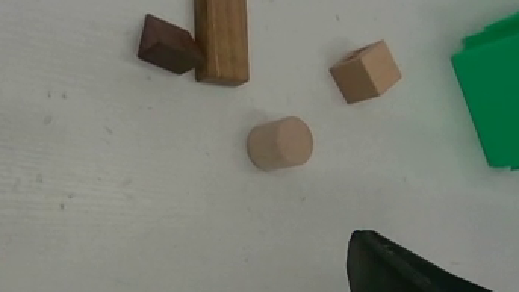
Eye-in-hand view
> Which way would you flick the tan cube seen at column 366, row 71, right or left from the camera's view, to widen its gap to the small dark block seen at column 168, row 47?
Right.
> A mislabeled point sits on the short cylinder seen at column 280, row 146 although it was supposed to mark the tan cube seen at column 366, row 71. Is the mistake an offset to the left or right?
Left.
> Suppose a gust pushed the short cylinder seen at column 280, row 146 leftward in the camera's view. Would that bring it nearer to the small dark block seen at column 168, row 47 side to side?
Yes.
